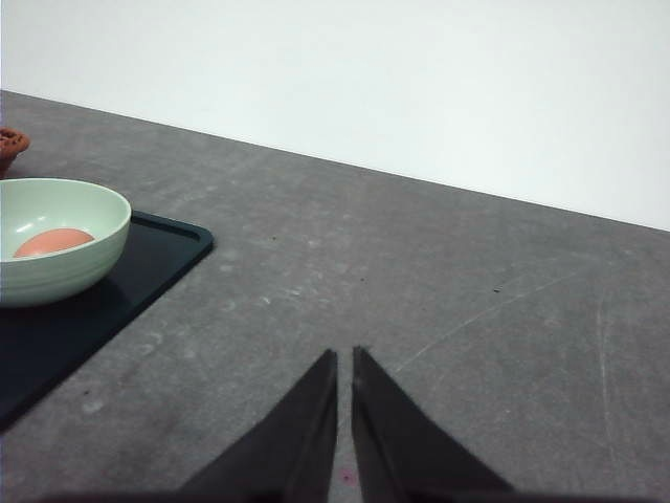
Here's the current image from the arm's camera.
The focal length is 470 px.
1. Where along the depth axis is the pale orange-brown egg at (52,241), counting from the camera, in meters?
0.334 meters
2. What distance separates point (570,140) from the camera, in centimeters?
65.2 centimeters
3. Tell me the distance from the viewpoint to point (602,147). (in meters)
0.647 meters
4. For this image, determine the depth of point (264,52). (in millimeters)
687 millimeters
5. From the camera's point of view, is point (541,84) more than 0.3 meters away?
Yes
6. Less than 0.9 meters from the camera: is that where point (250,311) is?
Yes
